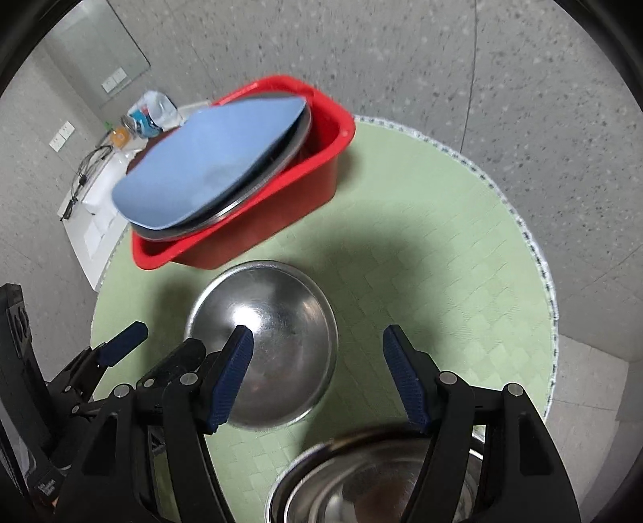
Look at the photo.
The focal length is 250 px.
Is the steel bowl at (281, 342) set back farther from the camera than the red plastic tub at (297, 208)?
no

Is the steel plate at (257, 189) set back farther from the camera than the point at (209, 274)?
no

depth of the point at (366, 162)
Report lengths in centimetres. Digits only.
23.9

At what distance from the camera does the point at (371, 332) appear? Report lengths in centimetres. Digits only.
17.6

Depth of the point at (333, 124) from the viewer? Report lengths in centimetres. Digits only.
17.2

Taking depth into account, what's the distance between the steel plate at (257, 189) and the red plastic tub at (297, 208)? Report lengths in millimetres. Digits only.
61

